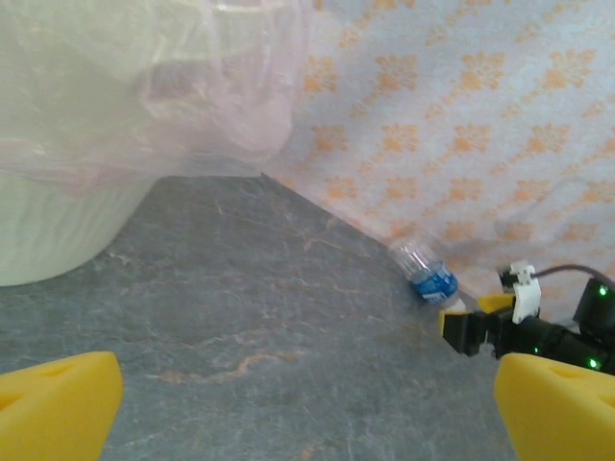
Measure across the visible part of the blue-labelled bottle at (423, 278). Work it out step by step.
Real size ≈ 6.6 cm
Endpoints: (411, 287), (445, 265)
Size in the image = √((445 − 411)² + (287 − 265)²) = 40 px
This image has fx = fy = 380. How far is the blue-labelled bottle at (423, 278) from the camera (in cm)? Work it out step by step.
Depth = focal length × real size / size in the image = 380 × 6.6 / 40 = 62.7 cm
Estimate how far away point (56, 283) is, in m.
0.330
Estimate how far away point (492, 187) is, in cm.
56.1
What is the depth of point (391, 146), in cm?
52.5
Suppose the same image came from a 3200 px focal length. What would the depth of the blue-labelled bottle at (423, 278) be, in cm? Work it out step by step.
Depth = focal length × real size / size in the image = 3200 × 6.6 / 40 = 528.0 cm
